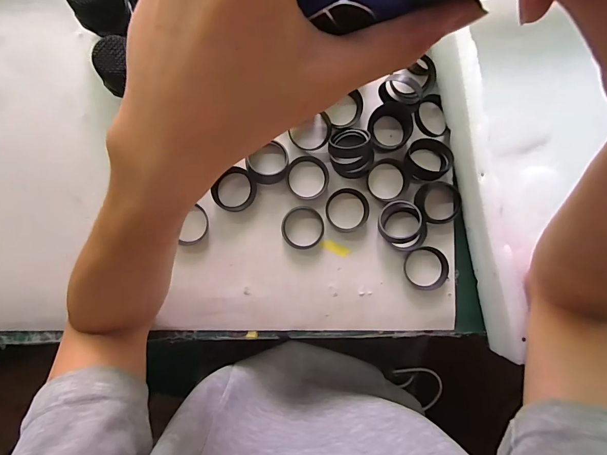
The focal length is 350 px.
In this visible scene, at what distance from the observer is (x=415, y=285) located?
1.186 ft

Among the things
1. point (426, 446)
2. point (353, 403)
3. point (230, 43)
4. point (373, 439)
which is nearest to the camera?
point (230, 43)

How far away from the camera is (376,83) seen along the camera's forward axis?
1.156 ft

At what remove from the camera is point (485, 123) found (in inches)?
12.61

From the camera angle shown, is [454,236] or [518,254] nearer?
[518,254]

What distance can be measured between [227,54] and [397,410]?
1.221 ft

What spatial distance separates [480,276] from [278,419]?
26.1 centimetres

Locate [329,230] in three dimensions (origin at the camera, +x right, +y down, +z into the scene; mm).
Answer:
(27, 3, 362)

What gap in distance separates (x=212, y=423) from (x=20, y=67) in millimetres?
395

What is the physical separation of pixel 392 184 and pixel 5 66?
0.41 meters

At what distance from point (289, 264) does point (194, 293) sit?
101mm

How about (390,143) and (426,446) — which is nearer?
(426,446)

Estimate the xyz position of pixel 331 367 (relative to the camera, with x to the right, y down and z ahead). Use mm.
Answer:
(38, 184, 461)

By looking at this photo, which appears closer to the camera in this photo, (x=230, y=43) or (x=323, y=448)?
(x=230, y=43)

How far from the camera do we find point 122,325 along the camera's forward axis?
278 millimetres

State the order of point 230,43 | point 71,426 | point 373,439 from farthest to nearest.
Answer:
point 373,439 → point 71,426 → point 230,43

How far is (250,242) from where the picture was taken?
35.9cm

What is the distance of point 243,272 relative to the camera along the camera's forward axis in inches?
14.09

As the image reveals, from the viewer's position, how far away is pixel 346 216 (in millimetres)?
363

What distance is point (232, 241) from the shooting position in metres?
0.36

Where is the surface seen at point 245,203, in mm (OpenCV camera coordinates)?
(-59, -24, 358)

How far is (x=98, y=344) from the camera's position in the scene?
0.27m
